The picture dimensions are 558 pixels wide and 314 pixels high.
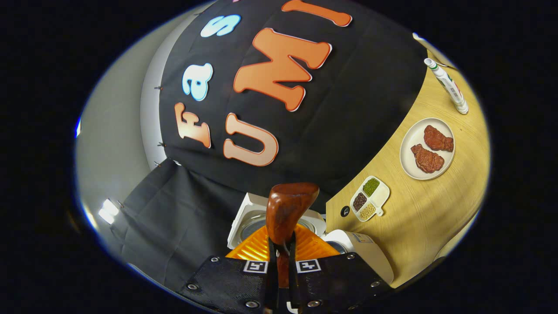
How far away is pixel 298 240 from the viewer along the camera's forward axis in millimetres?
97

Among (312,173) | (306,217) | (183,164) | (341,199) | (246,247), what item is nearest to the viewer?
(246,247)

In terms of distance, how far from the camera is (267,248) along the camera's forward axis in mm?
86

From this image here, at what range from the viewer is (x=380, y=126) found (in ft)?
1.569

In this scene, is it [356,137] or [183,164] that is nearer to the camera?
[356,137]

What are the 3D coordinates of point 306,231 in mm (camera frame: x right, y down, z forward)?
(25, 75, 112)

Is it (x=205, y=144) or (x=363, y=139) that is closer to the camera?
(x=363, y=139)

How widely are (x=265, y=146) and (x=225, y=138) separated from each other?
0.757 ft

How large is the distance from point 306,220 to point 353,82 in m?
0.544

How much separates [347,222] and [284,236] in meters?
0.535

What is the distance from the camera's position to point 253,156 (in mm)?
745

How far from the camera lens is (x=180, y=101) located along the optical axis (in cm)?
61.2

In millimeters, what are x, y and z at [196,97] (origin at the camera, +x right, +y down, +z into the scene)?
(-446, -378, 578)

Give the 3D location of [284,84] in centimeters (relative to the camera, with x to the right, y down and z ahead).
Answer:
(2.0, -32.9, 46.5)

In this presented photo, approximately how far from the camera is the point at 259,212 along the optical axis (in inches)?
9.48

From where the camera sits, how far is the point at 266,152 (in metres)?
0.710

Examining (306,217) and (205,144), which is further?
(205,144)

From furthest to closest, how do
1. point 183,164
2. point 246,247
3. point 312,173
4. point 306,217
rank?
point 183,164 → point 312,173 → point 306,217 → point 246,247

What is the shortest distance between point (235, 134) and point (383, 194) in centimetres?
71.6

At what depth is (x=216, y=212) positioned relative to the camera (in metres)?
0.747

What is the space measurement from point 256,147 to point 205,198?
0.534 metres

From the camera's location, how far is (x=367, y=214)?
0.389 m

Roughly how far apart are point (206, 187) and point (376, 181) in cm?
100.5
